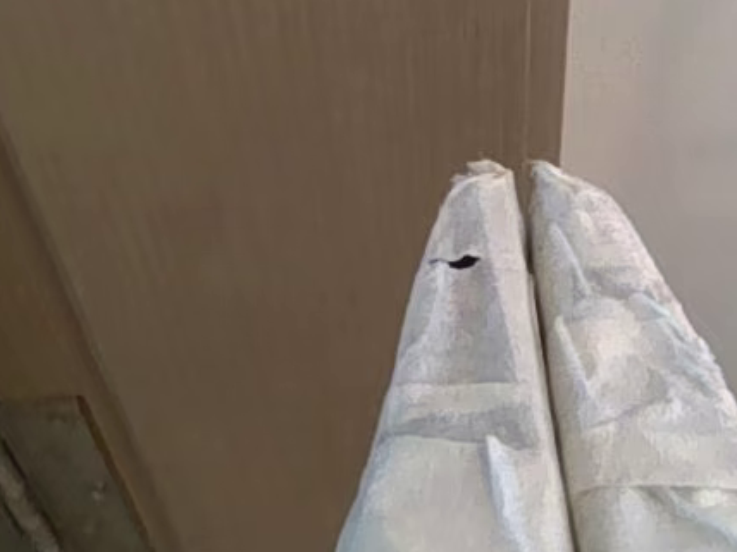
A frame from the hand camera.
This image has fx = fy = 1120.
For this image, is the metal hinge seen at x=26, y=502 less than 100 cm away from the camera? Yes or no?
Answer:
yes
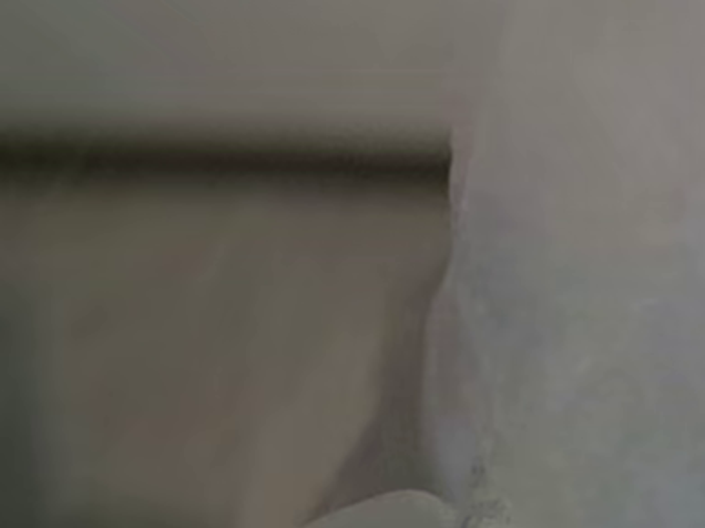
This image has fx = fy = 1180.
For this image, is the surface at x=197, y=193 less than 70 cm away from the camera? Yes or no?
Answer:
no
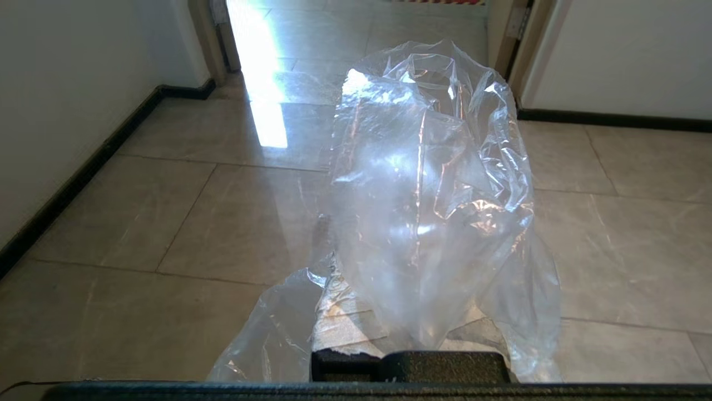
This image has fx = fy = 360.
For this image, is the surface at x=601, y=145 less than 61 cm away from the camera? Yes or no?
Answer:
no
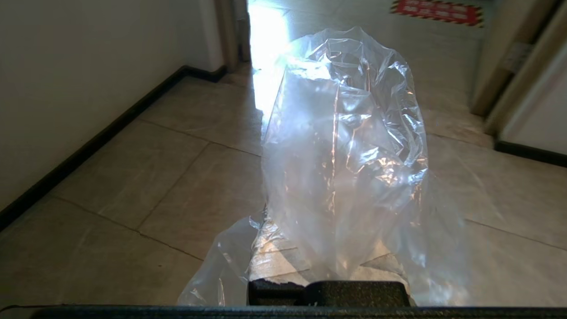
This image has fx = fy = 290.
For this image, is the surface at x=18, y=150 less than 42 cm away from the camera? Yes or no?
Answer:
no
